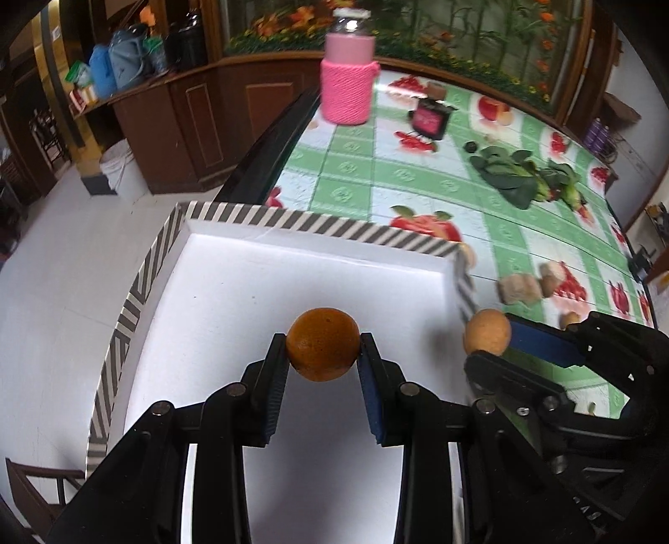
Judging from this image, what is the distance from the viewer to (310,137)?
317 millimetres

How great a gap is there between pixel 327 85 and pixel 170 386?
1.289 ft

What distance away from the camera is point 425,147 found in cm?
32.3

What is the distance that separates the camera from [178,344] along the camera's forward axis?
6.00 inches

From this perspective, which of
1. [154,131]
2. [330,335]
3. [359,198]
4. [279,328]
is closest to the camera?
[330,335]

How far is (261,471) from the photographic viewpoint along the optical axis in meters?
0.117

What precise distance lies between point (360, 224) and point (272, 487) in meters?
0.186

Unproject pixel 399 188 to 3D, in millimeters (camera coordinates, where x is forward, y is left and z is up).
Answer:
(266, -86, 96)

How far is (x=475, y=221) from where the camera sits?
0.245 meters

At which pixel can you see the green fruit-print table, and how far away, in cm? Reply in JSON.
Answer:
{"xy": [418, 176], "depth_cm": 28.1}

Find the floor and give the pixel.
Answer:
[63,260]

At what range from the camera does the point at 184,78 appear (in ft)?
2.634

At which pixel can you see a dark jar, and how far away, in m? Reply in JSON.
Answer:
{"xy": [431, 118], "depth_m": 0.314}

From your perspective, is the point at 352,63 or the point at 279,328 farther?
the point at 352,63

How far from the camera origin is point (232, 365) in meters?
0.151

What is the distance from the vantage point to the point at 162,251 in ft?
0.534

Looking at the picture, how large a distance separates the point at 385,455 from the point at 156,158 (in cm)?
160.3

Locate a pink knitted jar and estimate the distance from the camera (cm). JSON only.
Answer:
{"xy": [348, 80], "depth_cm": 27.8}

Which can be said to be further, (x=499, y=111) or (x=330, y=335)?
(x=499, y=111)

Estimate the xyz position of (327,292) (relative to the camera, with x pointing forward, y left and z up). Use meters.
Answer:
(0.186, -0.004, -0.013)

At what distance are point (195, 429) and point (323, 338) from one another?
0.060 m

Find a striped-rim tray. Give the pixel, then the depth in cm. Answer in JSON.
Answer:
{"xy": [293, 223], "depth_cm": 18.8}
